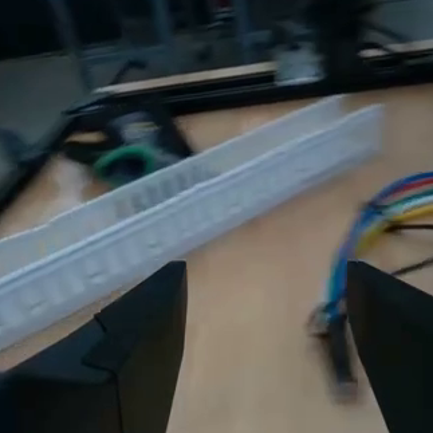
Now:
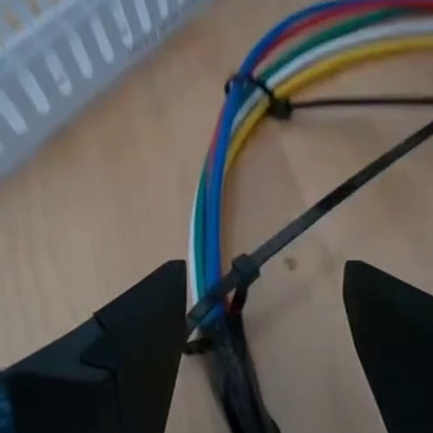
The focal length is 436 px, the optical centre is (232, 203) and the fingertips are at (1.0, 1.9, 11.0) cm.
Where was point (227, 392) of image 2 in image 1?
[340, 362]
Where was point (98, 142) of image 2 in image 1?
[272, 229]
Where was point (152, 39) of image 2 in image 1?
[318, 178]
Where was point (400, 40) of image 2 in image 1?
out of view
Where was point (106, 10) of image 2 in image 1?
[297, 158]
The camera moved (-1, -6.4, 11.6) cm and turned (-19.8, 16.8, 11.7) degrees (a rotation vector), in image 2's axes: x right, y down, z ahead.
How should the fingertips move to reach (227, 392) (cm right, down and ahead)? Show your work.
In image 1: (340, 362)
Lens distortion: small
Without the rotation = (340, 362) rotated by (19.8, -16.8, -11.7) degrees = (220, 192)
Shift in y = 192 - 392 = -200 px
Pixels from centre = 192 - 203 = -11 px
Depth = (focal length * move down - pixels from centre * move ahead) / shift = (436 * (-6.4) - (-11) * 11.6) / (-200) = (-2790.4 - (-127.6)) / (-200) = -2662.8 / (-200) = 13.3 cm
Right of the camera = (x - centre x) * depth / focal length = (227 - 232) * 13.3 / 436 = -0.2 cm
Down from the camera = (y - centre y) * depth / focal length = (392 - 203) * 13.3 / 436 = 5.8 cm
Offset = (right, down, depth) - fingertips = (-0.2, 5.8, 13.3) - (1.0, 1.9, 11.0) = (-1.2, 3.9, 2.3) cm
Between the fingers? no
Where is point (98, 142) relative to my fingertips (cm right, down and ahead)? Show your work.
In image 1: (272, 229)
Lens distortion: small
Without the rotation = (272, 229) rotated by (19.8, -16.8, -11.7) degrees = (130, 78)
Shift in y = 78 - 142 = -64 px
Pixels from centre = 78 - 203 = -125 px
Depth = (focal length * move down - pixels from centre * move ahead) / shift = (436 * (-6.4) - (-125) * 11.6) / (-64) = (-2790.4 - (-1450)) / (-64) = -1340.4 / (-64) = 20.9 cm
Right of the camera = (x - centre x) * depth / focal length = (98 - 232) * 20.9 / 436 = -6.4 cm
Down from the camera = (y - centre y) * depth / focal length = (142 - 203) * 20.9 / 436 = -2.9 cm
Offset = (right, down, depth) - fingertips = (-6.4, -2.9, 20.9) - (1.0, 1.9, 11.0) = (-7.4, -4.8, 9.9) cm
Between the fingers? no
